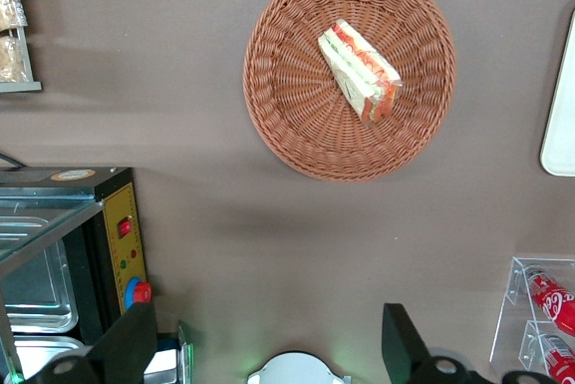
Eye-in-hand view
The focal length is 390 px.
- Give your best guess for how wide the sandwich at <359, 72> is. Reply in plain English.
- The real-world width of the sandwich at <359, 72> is close to 6.7 cm.
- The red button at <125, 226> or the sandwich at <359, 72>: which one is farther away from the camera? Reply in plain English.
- Out of the red button at <125, 226> and the sandwich at <359, 72>, the one further from the camera is the red button.
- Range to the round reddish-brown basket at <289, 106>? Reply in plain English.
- The camera is separated from the round reddish-brown basket at <289, 106> by 59.3 cm.
